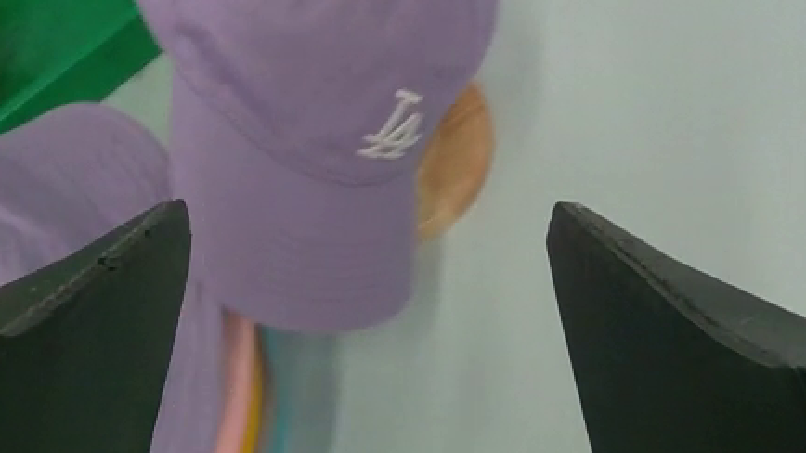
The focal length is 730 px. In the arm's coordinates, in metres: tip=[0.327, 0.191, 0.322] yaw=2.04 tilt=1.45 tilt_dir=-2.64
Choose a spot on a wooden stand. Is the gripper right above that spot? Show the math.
Wooden stand: at (454, 164)
Where the gripper would land: (503, 437)
Gap right in the image ~ -0.015 m
Gap up in the image ~ 0.163 m
Image right, in the arm's axes = (cos(yaw), sin(yaw)) = (cos(2.04), sin(2.04)) = (-0.452, 0.892)
Image up, in the arm's axes = (-sin(yaw), cos(yaw)) = (-0.892, -0.452)
Move = gap right * image right + gap up * image up = -0.015 * (-0.452, 0.892) + 0.163 * (-0.892, -0.452) = (-0.139, -0.087) m
Target = tip + move = (0.327, 0.191) + (-0.139, -0.087) = (0.188, 0.104) m
Length of the move = sqrt((-0.139)**2 + (-0.087)**2) = 0.164 m
Lined up (within 0.02 m)? 0.164 >= 0.02, so no
